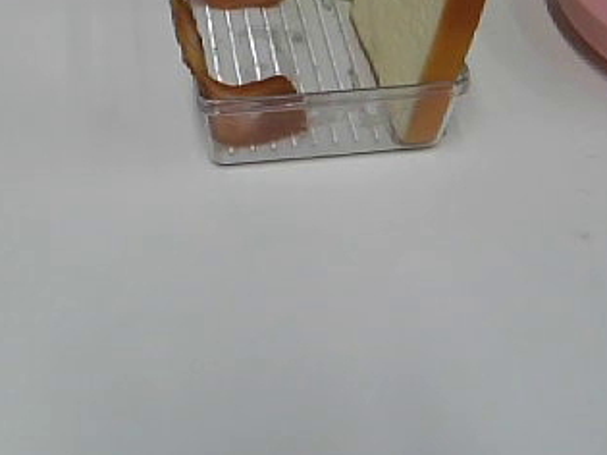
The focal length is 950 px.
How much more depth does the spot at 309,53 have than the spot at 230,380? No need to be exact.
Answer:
Something like 0.13 m.
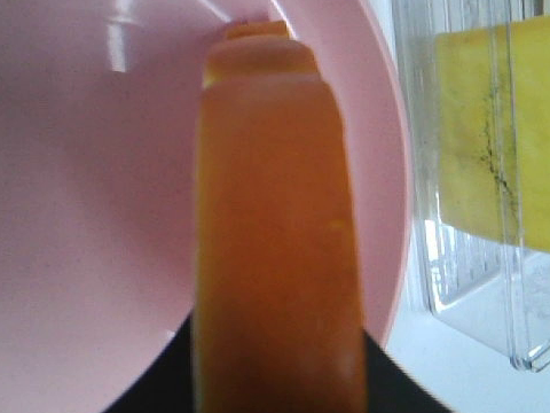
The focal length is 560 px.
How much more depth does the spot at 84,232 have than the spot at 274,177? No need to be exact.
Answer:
Something like 0.09 m.
